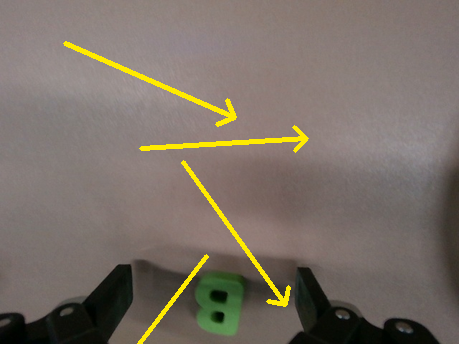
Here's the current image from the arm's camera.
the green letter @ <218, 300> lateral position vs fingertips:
3 millimeters right.
